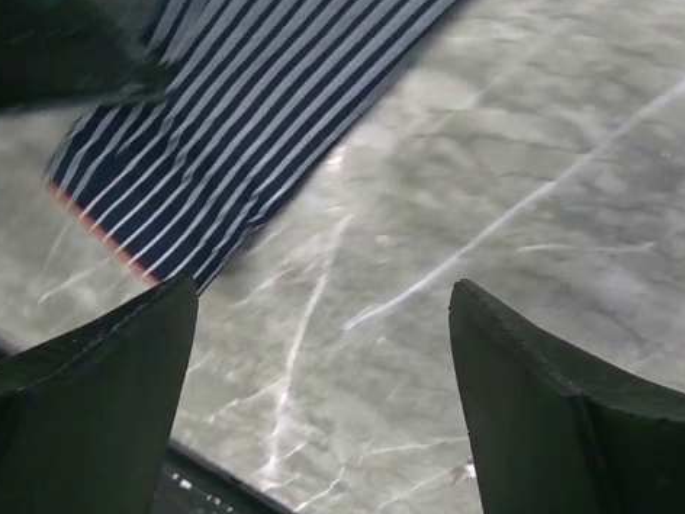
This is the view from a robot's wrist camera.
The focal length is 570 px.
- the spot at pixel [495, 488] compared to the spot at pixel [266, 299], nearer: spot at pixel [495, 488]
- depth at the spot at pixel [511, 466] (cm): 9.9
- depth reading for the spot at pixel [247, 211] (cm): 22.8
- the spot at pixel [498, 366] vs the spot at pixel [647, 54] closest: spot at pixel [498, 366]
